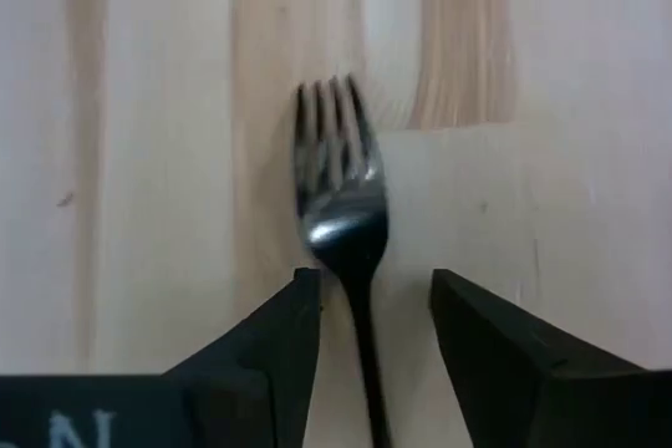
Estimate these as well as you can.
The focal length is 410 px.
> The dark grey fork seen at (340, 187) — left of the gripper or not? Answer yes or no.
Yes.
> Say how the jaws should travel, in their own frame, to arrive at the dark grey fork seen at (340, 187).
1.2 cm to the left, 2.6 cm up, 0.7 cm forward.
